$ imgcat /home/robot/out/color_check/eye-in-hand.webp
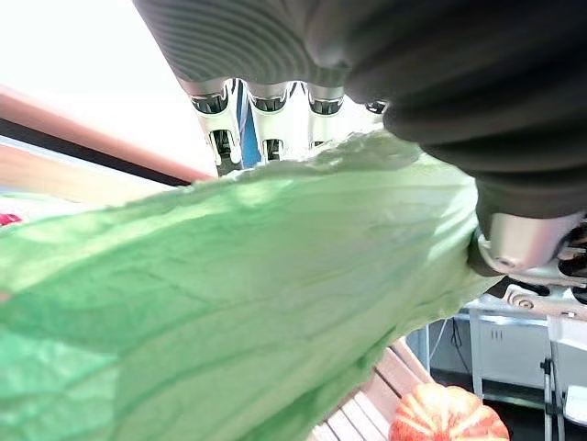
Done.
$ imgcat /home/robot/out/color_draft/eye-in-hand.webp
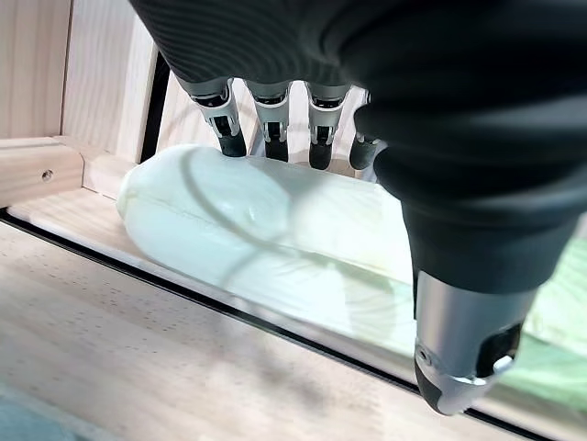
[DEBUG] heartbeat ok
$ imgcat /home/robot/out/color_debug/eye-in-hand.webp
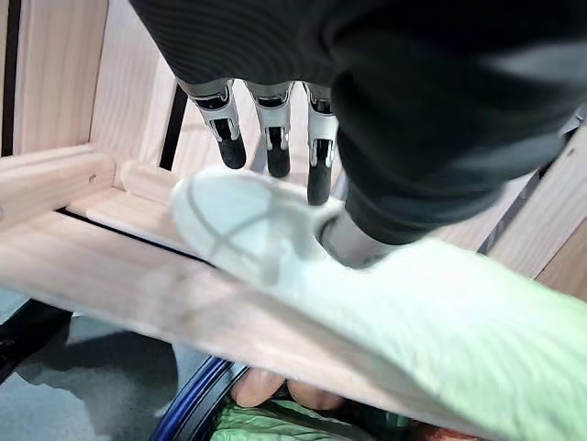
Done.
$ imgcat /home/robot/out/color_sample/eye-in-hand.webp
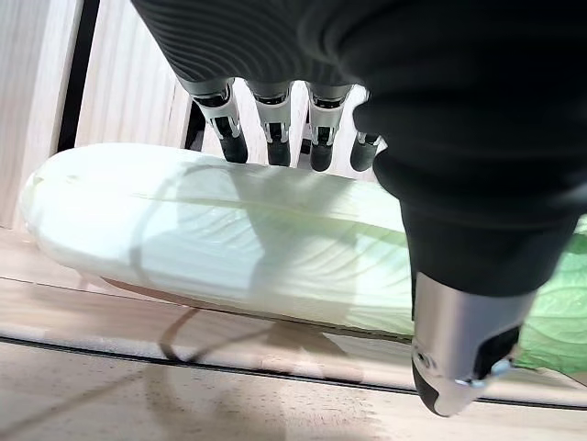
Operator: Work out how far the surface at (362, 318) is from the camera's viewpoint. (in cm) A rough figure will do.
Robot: ~12 cm
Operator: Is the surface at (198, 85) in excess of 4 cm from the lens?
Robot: Yes
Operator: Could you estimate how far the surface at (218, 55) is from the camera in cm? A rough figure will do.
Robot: ~8 cm
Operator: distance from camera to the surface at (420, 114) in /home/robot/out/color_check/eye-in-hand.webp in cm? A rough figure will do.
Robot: ~6 cm
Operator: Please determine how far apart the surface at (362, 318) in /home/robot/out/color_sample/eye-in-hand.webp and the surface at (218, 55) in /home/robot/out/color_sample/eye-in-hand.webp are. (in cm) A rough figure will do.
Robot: ~10 cm
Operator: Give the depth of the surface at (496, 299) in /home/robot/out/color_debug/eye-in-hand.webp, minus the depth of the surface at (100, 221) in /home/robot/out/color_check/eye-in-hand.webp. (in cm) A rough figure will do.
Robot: 9 cm
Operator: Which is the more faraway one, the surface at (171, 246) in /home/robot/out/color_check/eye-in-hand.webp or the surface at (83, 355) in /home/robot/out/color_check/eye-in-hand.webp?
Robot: The surface at (171, 246) in /home/robot/out/color_check/eye-in-hand.webp
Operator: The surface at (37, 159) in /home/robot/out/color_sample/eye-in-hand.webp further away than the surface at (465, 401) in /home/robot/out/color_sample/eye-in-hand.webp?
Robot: Yes
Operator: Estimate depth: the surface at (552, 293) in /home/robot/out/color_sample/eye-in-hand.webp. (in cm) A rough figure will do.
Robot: ~14 cm
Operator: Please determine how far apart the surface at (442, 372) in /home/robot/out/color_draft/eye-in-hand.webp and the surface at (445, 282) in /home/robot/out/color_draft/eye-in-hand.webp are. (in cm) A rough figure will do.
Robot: ~3 cm
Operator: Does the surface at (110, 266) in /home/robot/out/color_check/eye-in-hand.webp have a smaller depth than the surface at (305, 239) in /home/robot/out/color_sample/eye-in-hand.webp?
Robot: Yes
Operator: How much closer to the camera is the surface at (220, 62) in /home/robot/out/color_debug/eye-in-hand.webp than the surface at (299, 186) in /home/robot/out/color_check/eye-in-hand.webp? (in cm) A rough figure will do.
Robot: 4 cm
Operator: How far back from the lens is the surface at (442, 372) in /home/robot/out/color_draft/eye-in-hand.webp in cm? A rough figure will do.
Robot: ~8 cm
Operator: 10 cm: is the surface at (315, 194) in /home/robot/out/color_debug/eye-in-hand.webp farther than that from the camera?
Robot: Yes
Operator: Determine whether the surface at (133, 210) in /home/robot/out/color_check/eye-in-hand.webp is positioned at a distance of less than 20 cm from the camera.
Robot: Yes
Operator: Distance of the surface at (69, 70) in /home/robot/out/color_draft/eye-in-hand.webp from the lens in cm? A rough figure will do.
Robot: ~19 cm
